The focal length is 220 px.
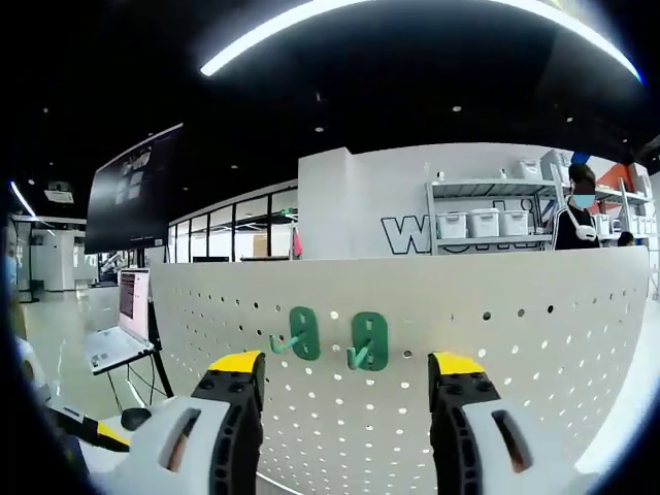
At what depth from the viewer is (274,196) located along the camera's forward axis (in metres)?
3.828

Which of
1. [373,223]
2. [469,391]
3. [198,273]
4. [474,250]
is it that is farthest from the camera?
[373,223]

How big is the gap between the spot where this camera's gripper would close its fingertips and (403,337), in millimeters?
30

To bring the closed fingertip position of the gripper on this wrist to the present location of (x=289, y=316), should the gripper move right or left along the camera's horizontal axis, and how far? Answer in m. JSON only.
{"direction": "left", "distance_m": 0.053}

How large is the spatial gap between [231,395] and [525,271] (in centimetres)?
16.9

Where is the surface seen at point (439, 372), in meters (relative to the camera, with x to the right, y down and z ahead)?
(0.045, 0.055, 0.082)

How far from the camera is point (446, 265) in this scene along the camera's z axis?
4.84 inches

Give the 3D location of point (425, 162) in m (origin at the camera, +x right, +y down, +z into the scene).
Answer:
(1.044, -1.140, 2.423)

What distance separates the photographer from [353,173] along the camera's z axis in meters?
2.759

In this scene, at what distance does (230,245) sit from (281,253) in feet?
4.419

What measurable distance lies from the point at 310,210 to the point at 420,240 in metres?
1.437

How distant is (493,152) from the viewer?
81.31 inches

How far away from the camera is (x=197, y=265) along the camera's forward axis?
0.218 m

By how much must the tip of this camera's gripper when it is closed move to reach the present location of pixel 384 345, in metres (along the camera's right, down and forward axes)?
(0.017, 0.007, 0.009)

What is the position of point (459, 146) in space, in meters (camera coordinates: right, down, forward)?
(1.494, -1.356, 2.246)

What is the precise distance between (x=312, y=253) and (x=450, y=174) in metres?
1.998

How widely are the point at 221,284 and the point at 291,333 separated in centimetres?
9.6

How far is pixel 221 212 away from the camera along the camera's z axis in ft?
14.133

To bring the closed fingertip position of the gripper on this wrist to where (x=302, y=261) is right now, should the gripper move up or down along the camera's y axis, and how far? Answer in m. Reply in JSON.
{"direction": "up", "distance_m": 0.049}

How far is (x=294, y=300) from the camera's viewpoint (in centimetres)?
16.3

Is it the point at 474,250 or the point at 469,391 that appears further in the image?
the point at 474,250

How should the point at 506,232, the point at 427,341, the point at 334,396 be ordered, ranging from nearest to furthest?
the point at 427,341, the point at 334,396, the point at 506,232

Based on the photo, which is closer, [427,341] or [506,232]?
[427,341]

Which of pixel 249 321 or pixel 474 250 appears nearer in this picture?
pixel 249 321

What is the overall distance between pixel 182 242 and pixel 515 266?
6483 millimetres

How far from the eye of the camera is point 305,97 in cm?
191.0

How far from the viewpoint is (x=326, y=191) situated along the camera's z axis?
9.023 ft
